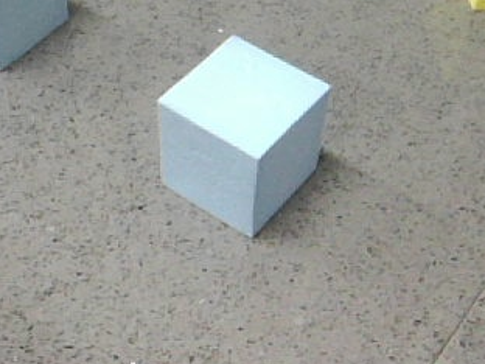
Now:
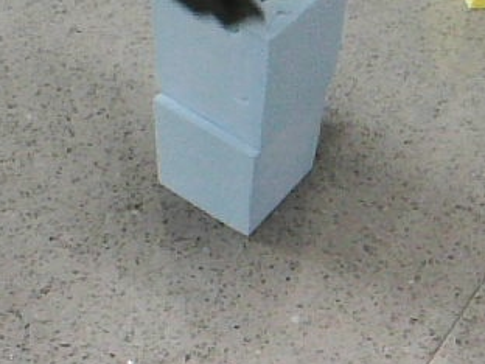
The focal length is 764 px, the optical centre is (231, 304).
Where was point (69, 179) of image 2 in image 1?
[72, 181]
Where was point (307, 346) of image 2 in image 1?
[311, 347]
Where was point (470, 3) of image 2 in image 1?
[474, 5]
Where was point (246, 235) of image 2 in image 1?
[249, 237]
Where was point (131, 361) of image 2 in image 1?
[134, 363]
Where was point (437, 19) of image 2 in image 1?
[441, 20]
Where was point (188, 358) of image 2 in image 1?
[192, 360]
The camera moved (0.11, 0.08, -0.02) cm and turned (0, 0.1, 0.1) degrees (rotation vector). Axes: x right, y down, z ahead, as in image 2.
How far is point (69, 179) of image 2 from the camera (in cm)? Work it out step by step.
Match in image 1: (72, 181)
Lens distortion: small
Corrected for the turn = (72, 181) rotated by (0, -0.1, -0.1) degrees = (70, 181)
Shift in y = 181 − 179 = 2 px, too small to triangulate
Depth ≈ 40.3 cm
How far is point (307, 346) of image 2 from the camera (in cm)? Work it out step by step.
Match in image 1: (311, 347)
Lens distortion: small
Corrected for the turn = (311, 347) rotated by (0, -0.1, -0.1) degrees = (310, 347)
Shift in x = 310 − 307 = 3 px, too small to triangulate
Depth ≈ 35.4 cm
